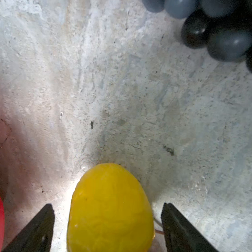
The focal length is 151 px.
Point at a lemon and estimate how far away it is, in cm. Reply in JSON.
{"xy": [107, 186], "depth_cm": 8.1}
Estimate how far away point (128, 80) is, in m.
0.108
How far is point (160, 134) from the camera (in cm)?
10.8
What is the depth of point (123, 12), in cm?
10.2
